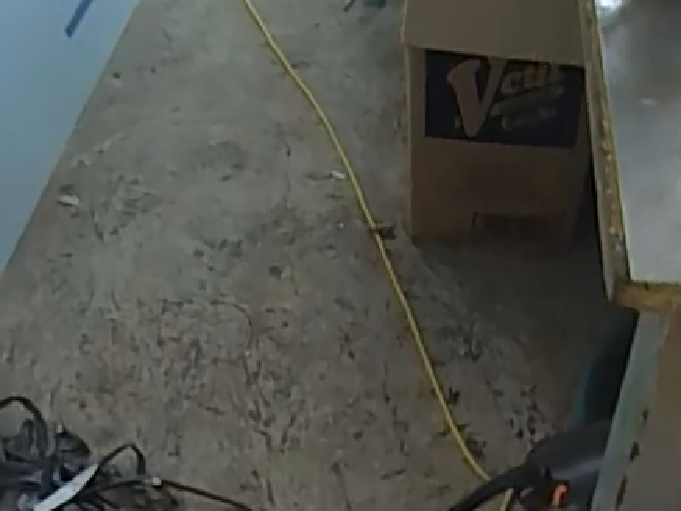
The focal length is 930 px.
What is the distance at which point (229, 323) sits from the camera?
134.9 centimetres

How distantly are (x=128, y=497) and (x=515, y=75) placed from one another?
0.717 m

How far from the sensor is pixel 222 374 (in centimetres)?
128.6

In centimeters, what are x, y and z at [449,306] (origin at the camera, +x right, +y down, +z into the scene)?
(16.0, 7.5, 135.5)

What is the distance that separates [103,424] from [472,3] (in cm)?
71.6

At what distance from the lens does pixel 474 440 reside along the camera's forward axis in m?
1.198

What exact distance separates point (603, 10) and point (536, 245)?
2.870 feet

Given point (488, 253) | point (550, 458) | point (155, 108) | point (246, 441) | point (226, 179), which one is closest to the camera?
point (550, 458)

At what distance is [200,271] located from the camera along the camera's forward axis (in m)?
1.417

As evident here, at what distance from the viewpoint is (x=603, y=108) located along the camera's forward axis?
0.435m

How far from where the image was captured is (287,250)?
1441 mm

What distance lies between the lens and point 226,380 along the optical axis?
1.278 metres

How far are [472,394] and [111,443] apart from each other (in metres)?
0.483

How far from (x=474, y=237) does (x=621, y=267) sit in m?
1.041

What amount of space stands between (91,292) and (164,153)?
1.120 feet

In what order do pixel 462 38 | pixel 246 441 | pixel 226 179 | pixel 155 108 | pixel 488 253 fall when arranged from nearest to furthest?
pixel 462 38, pixel 246 441, pixel 488 253, pixel 226 179, pixel 155 108

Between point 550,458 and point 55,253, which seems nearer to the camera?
point 550,458

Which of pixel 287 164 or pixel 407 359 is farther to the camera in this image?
pixel 287 164

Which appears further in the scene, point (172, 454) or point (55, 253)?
point (55, 253)

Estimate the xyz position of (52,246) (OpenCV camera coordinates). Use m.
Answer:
(-0.446, -0.013, 1.454)

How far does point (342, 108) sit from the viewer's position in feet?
5.794

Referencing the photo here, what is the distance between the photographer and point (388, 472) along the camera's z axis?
3.823 feet

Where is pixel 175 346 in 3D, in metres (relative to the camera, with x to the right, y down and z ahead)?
(-0.235, 0.130, 1.327)
